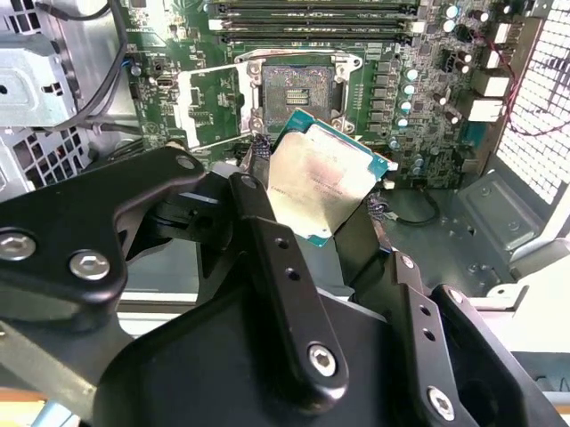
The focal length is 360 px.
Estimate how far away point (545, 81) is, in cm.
23.2
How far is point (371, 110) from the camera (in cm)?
30.4
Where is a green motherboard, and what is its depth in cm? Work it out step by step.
Location: (223, 70)
Edge pixels: (131, 93), (464, 93)
Size in pixels = 464 - 131 = 333 px
True size ≈ 28.2 cm
Distance = focal length × true size / size in pixels = 360 × 28.2 / 333 = 30.5 cm
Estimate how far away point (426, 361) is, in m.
0.076
